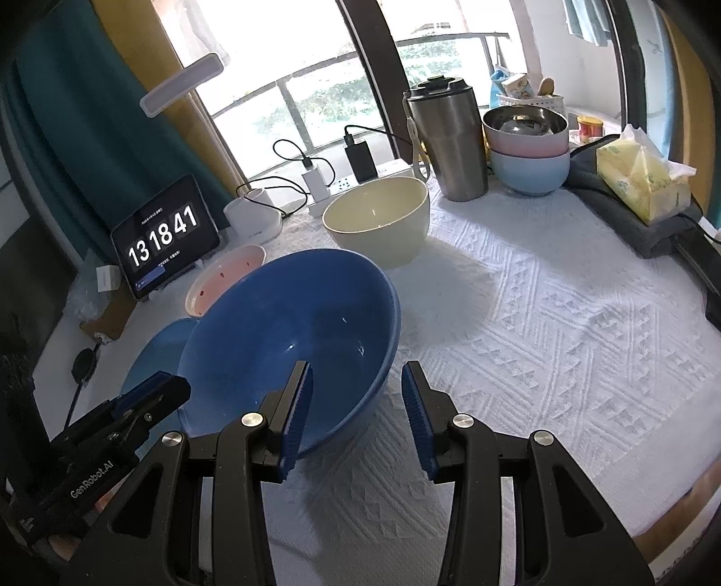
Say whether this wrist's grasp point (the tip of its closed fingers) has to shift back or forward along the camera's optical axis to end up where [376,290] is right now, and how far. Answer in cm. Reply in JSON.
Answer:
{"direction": "forward", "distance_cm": 5.3}

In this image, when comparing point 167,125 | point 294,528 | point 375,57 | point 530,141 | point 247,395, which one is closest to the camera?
point 294,528

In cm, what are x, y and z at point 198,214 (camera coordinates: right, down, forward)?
(-31.3, -15.8, 46.8)

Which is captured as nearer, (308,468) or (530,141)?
(308,468)

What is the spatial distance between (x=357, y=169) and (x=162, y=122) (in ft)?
1.247

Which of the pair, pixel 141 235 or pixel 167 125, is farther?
pixel 141 235

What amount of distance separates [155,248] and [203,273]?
25.5 centimetres

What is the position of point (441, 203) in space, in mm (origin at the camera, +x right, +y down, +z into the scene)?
(119, -126, 361)

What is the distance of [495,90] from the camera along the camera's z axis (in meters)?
0.352

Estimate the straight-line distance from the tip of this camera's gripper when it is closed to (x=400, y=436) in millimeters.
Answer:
83

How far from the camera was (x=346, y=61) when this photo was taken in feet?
4.569

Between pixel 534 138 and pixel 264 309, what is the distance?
1.098 feet

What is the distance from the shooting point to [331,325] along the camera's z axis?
0.750 feet

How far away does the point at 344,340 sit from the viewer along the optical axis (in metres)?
0.223

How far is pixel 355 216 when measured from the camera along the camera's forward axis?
0.332 metres

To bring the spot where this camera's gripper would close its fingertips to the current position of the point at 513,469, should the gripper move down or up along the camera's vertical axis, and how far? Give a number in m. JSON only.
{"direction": "down", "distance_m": 0.017}

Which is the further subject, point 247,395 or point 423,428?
point 247,395

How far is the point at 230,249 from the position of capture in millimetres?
489

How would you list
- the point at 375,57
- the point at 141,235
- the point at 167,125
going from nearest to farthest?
the point at 167,125, the point at 375,57, the point at 141,235

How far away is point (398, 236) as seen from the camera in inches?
10.01

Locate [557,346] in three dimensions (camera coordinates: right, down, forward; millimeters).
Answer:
(154, 40, 170)

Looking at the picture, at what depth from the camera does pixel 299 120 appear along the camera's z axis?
1.669 meters

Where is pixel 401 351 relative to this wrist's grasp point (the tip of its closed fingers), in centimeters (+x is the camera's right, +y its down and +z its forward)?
(3.6, 1.1, 9.5)

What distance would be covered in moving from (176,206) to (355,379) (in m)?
0.505

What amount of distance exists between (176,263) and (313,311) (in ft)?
1.359

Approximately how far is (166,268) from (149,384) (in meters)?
0.416

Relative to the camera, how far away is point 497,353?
0.191 m
